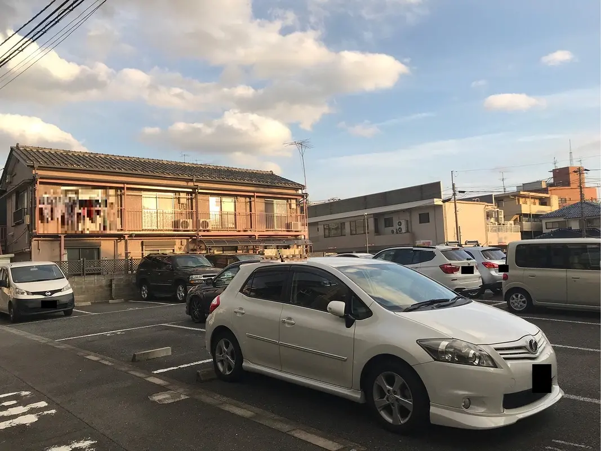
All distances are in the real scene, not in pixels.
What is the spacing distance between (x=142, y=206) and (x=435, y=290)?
2094cm

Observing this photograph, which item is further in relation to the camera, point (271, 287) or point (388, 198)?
point (388, 198)

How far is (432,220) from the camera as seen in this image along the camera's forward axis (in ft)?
138

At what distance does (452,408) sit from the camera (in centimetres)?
381

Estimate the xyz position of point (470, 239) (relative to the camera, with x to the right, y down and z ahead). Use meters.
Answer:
(16.12, 1.36, 44.53)

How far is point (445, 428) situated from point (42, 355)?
282 inches

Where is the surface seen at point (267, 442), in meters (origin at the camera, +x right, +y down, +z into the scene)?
(-0.29, 1.90, 4.12)

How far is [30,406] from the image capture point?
5.45m

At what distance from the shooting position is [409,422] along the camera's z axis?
4008mm

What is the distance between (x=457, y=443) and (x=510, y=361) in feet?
2.69

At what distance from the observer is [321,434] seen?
423 centimetres

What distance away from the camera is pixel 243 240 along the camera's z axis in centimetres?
2627

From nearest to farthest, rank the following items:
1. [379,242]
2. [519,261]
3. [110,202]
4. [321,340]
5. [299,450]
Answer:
1. [299,450]
2. [321,340]
3. [519,261]
4. [110,202]
5. [379,242]

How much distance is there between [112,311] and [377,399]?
1281cm

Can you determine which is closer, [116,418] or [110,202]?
[116,418]

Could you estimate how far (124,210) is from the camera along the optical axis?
74.0ft

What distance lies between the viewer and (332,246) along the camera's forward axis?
5075 cm

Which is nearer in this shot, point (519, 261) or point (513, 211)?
point (519, 261)

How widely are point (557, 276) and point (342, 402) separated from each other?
7.25 m

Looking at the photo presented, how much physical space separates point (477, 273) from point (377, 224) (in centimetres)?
3403

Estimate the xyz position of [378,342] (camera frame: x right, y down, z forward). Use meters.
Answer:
(0.71, 1.06, 4.24)

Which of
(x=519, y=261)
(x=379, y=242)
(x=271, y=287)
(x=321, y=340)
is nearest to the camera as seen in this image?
(x=321, y=340)

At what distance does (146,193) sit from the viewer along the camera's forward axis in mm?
24125
